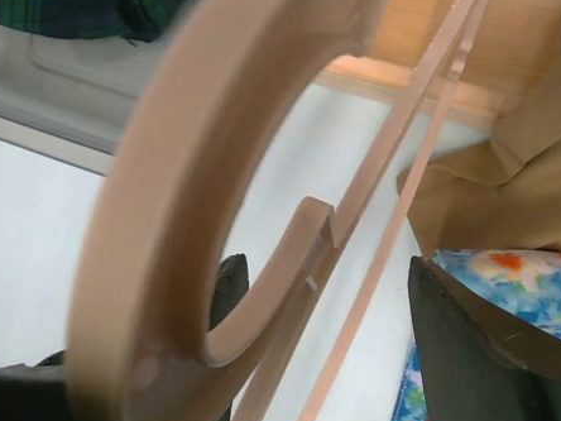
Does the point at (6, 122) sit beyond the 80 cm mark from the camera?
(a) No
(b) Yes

a

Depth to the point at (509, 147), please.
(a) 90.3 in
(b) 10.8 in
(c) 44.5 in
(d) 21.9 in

b

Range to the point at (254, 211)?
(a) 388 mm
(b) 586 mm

a

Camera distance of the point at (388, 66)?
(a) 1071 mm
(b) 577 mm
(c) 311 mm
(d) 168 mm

c

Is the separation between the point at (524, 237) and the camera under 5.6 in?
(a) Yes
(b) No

b

